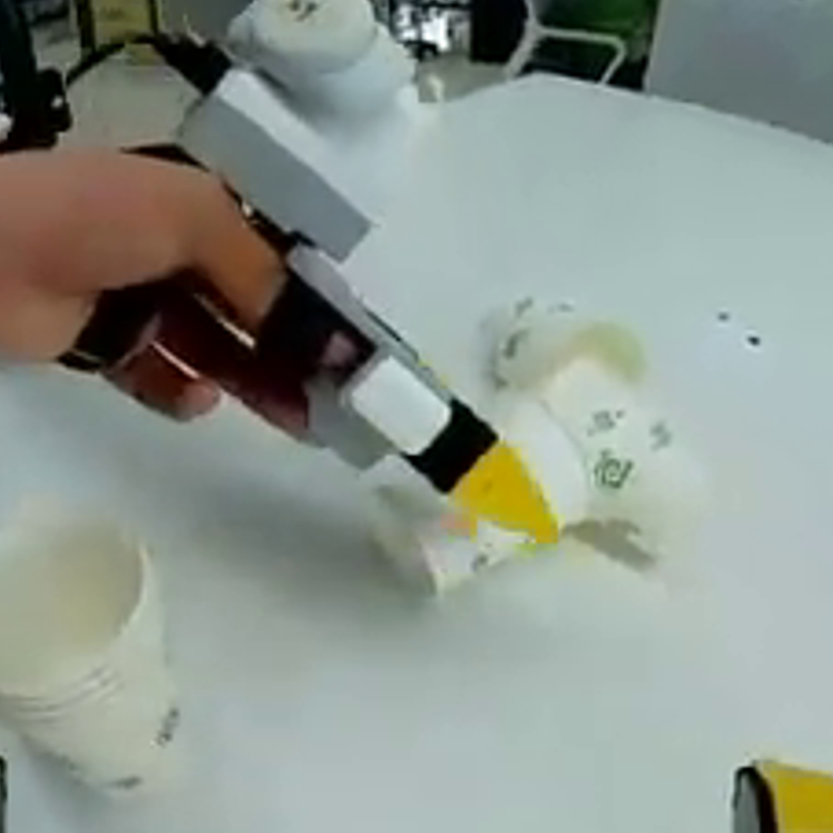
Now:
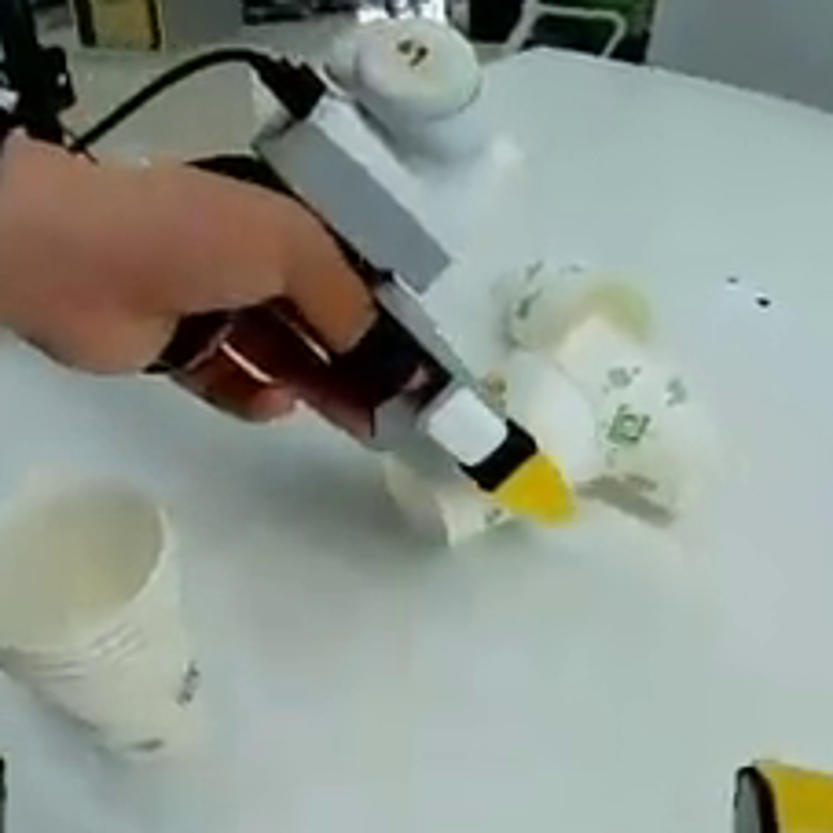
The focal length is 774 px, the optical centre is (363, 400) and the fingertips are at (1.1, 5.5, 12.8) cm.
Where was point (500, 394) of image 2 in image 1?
[459, 396]
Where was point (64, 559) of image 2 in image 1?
[45, 597]
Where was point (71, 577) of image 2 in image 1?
[53, 616]
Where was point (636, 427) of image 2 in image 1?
[619, 472]
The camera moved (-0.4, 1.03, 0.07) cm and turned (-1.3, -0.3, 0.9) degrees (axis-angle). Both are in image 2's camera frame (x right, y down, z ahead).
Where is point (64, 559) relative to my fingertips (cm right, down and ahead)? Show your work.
In image 1: (45, 597)
Lens distortion: too large to triangulate
Depth ≈ 25.0 cm
Right of the camera ≈ -10.4 cm
Down from the camera ≈ 5.5 cm
From the fingertips = (right, down, depth) - fingertips = (-10.4, 5.5, 25.0) - (1.1, 5.5, 12.8) = (-11.5, 0.0, 12.2) cm
Between the fingers? no
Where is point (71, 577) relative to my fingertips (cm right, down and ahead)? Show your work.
In image 1: (53, 616)
Lens distortion: too large to triangulate
Depth ≈ 25.0 cm
Right of the camera ≈ -10.1 cm
Down from the camera ≈ 6.1 cm
From the fingertips = (right, down, depth) - fingertips = (-10.1, 6.1, 25.0) - (1.1, 5.5, 12.8) = (-11.2, 0.6, 12.2) cm
Between the fingers? no
